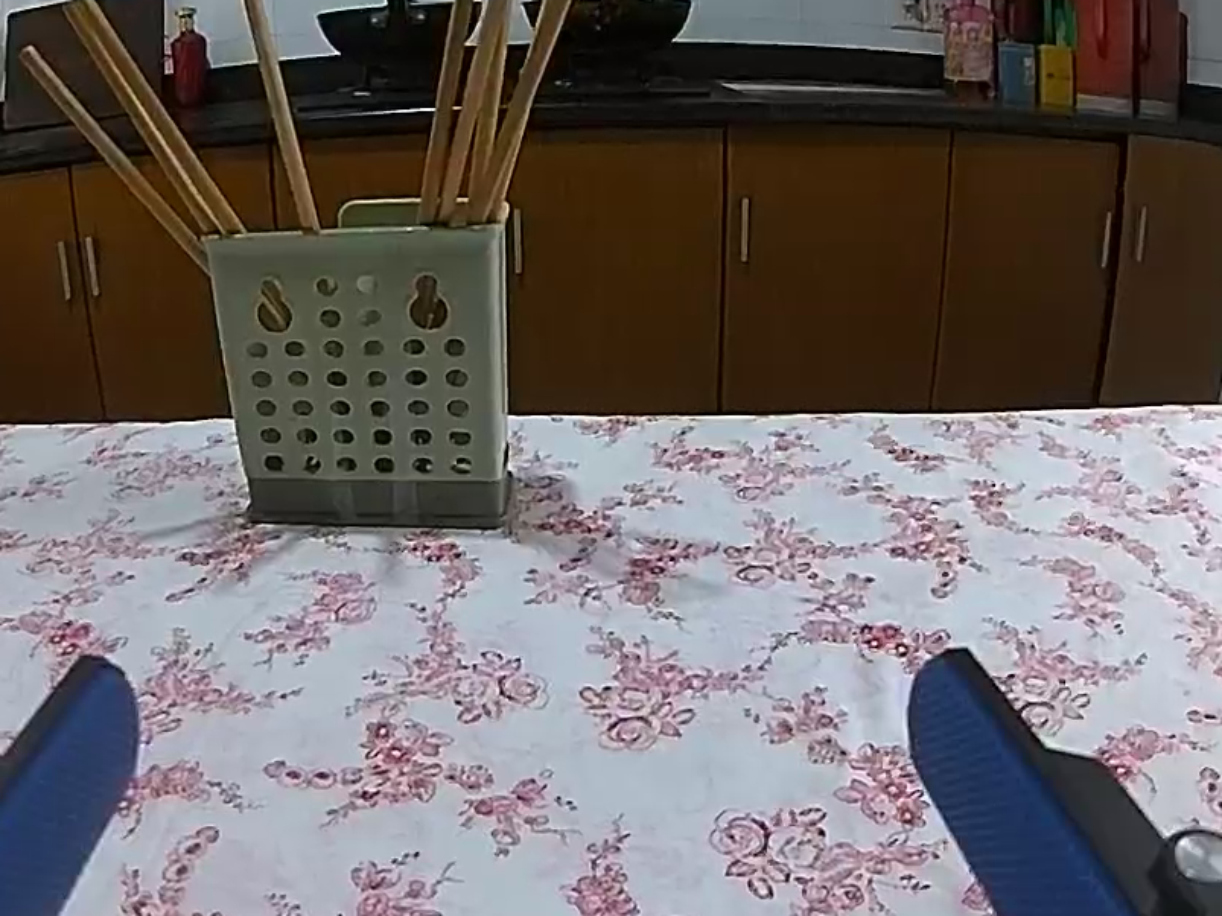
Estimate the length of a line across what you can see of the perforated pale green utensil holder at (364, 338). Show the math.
True span: about 12.8 cm
Opposite edges: (228, 366), (506, 361)
Span in pixels = sqrt((506 - 228)^2 + (366 - 361)^2) = 278 px
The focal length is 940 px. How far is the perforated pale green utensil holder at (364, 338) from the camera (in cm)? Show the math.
Distance = focal length * true span / span in pixels = 940 * 12.8 / 278 = 43.3 cm
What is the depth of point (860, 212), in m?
1.511
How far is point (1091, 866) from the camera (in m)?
0.068
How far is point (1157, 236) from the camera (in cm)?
150.0
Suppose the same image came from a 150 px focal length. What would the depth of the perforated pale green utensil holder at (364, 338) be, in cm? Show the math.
Distance = focal length * true span / span in pixels = 150 * 12.8 / 278 = 6.9 cm
